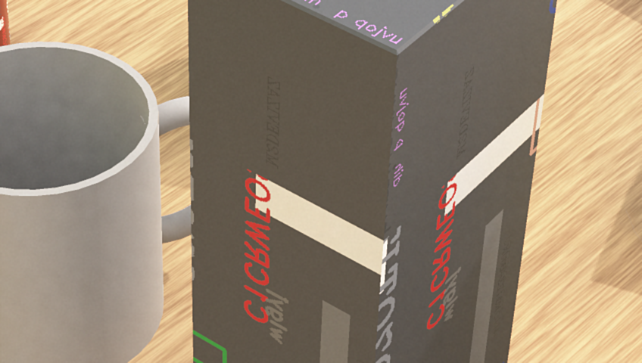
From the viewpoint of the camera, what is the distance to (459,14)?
496mm

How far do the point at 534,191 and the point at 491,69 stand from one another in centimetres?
24.8

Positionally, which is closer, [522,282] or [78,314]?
[78,314]

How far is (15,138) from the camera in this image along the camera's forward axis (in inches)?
27.88

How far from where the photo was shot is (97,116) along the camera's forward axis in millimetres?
700

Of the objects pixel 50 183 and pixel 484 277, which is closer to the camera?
pixel 484 277

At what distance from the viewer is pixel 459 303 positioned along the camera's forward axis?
58.2 centimetres

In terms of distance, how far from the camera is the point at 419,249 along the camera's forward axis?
540mm

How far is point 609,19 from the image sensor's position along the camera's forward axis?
857mm

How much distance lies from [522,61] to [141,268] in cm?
18.7

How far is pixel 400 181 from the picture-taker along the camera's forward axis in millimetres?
510

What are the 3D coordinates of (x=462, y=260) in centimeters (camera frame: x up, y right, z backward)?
(-2.3, 4.1, -57.0)

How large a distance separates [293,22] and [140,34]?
352mm

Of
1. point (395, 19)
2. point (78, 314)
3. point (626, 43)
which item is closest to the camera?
point (395, 19)

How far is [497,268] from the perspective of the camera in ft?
1.954

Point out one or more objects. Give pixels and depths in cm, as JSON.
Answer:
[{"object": "mug", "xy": [88, 228], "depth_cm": 64.2}]

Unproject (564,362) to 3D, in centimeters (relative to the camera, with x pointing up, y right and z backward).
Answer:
(-6.4, 8.7, -70.2)

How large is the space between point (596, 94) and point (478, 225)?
26.4 cm
